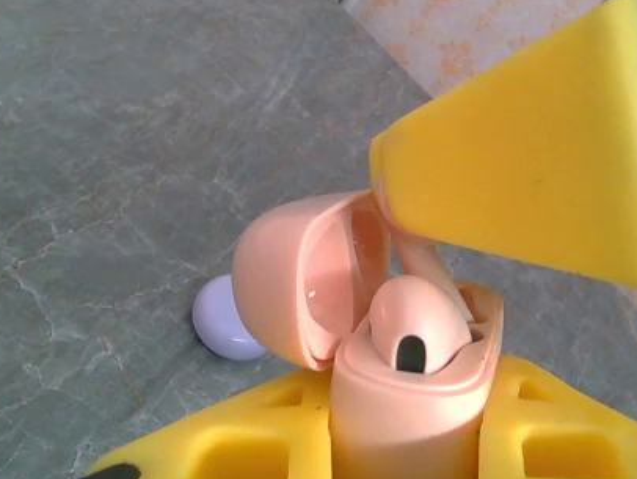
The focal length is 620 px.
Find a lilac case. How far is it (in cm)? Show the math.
Position in the image: (223, 319)
Edges: (204, 285), (239, 360)
Apparent size = √((239 − 204)² + (360 − 285)²) = 83 px
Physical size ≈ 4.4 cm
Distance = focal length × physical size ÷ apparent size = 620 × 4.4 ÷ 83 = 32.9 cm
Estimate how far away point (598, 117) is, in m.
0.07
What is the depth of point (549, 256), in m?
0.07
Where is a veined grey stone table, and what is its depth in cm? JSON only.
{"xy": [58, 107], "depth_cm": 38.6}
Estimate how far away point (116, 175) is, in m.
0.37
